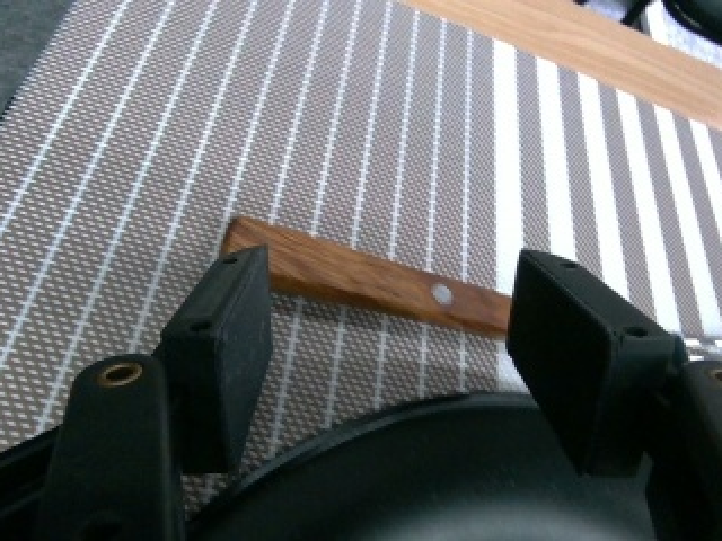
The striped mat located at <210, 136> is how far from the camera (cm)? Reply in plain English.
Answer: 15.1 cm or so.
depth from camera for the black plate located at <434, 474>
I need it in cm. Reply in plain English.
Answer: Roughly 11.1 cm from the viewpoint.
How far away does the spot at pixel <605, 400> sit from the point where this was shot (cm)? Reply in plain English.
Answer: The depth is 7.5 cm.
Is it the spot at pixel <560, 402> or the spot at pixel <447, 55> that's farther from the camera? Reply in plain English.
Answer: The farther one is the spot at pixel <447, 55>.
